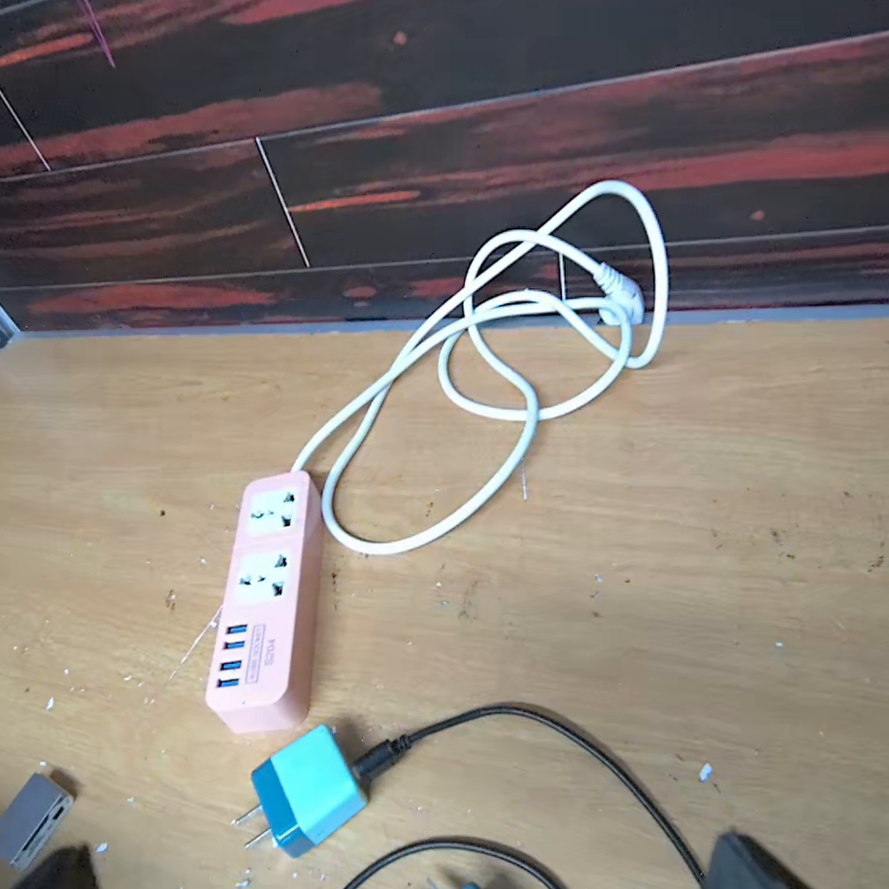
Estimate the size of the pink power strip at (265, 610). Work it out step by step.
Real size ≈ 15.9 cm
Edge pixels: (254, 731), (279, 475)
Size in pixels = √((279 - 254)² + (731 - 475)²) = 257 px
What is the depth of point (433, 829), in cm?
30.8
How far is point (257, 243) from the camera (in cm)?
56.8
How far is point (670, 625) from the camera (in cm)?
33.8
